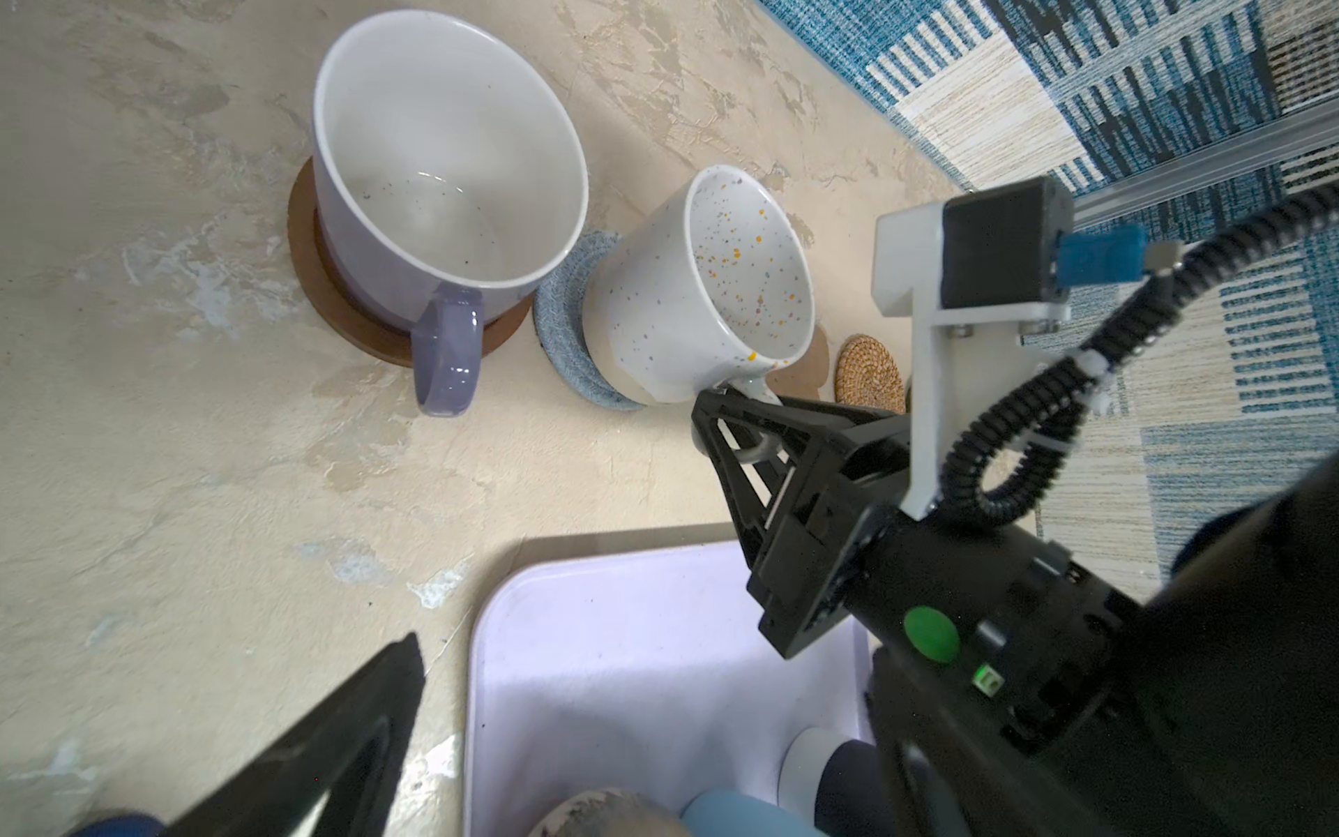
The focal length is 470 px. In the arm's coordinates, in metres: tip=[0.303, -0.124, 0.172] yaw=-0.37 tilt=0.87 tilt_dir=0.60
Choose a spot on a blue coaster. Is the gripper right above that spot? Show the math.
Blue coaster: at (560, 294)
Where the gripper would land: (453, 583)
Gap right in the image ≈ 0.043 m
Gap up in the image ≈ 0.143 m
Image right, in the arm's axes = (cos(yaw), sin(yaw)) = (cos(-0.37), sin(-0.37)) = (0.932, -0.362)
Image up, in the arm's axes = (-sin(yaw), cos(yaw)) = (0.362, 0.932)
Move = gap right * image right + gap up * image up = 0.043 * (0.932, -0.362) + 0.143 * (0.362, 0.932) = (0.092, 0.118) m
Goal = tip + move = (0.303, -0.124) + (0.092, 0.118) = (0.395, -0.006) m
Distance to move = sqrt(0.092^2 + 0.118^2) = 0.150 m
Lined up (within 0.02 m)? 0.150 >= 0.02, so no
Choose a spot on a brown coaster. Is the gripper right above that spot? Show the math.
Brown coaster: at (379, 338)
Where the gripper would land: (453, 583)
Gap right in the image ≈ -0.043 m
Gap up in the image ≈ 0.102 m
Image right, in the arm's axes = (cos(yaw), sin(yaw)) = (cos(-0.37), sin(-0.37)) = (0.932, -0.362)
Image up, in the arm's axes = (-sin(yaw), cos(yaw)) = (0.362, 0.932)
Move = gap right * image right + gap up * image up = -0.043 * (0.932, -0.362) + 0.102 * (0.362, 0.932) = (-0.003, 0.111) m
Goal = tip + move = (0.303, -0.124) + (-0.003, 0.111) = (0.300, -0.013) m
Distance to move = sqrt((-0.003)^2 + 0.111^2) = 0.111 m
Lined up (within 0.02 m)? 0.111 >= 0.02, so no
